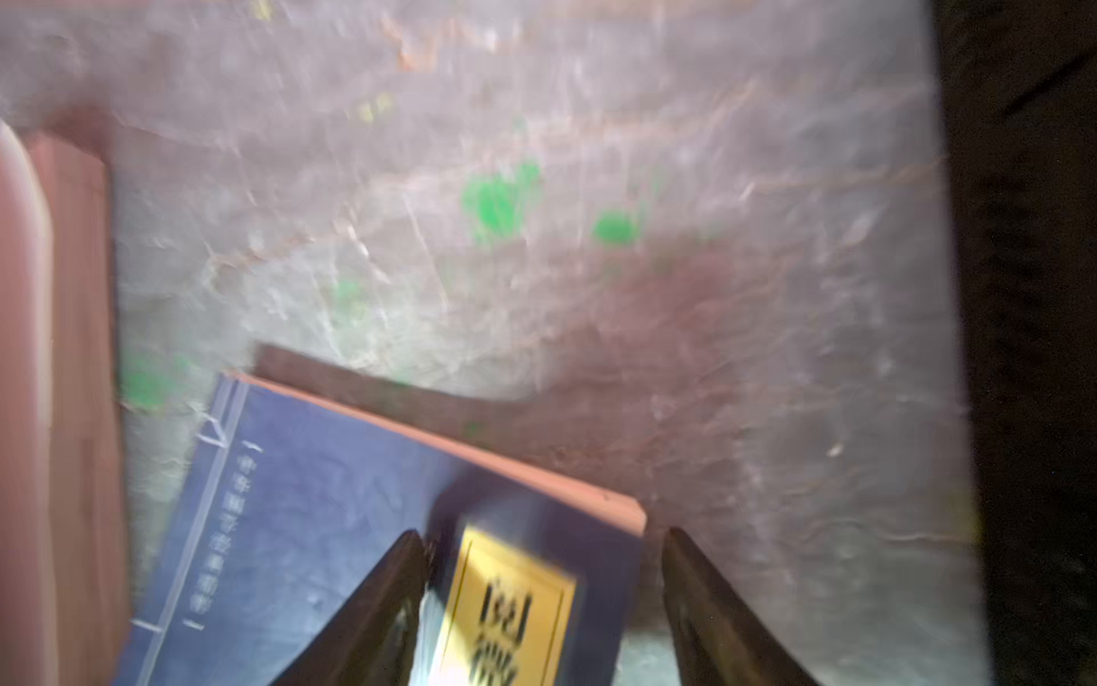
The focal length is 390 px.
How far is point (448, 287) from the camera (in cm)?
12.5
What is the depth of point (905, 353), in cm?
10.4
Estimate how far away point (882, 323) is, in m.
0.106
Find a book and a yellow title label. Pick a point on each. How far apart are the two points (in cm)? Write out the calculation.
Book: at (310, 479), depth: about 11.1 cm
Yellow title label: at (508, 608), depth: about 8.5 cm
Gap in the image plane: about 6.2 cm
Depth gap = 11.1 - 8.5 = 2.6 cm
Total distance = sqrt(gap in the image plane^2 + depth gap^2) = sqrt(6.2^2 + 2.6^2) = 6.7 cm
